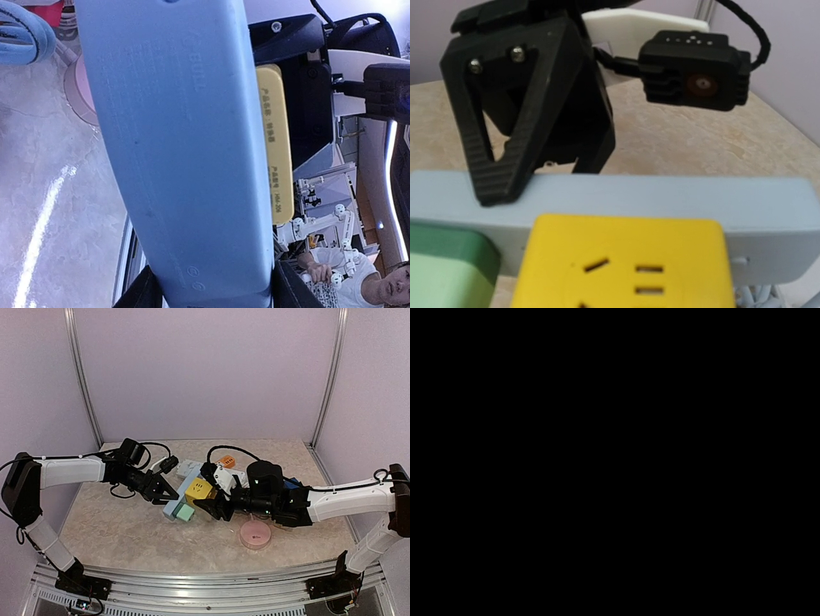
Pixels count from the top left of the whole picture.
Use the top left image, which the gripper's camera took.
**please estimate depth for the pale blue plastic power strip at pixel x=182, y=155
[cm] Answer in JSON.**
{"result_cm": 6.1}

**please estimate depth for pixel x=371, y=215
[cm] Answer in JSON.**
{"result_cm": 434.3}

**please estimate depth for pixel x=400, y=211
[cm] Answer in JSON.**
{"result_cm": 348.5}

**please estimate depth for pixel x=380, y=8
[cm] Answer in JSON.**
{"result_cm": 54.7}

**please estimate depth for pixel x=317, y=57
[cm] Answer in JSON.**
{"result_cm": 15.1}

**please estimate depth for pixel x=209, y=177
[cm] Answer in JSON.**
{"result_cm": 6.3}

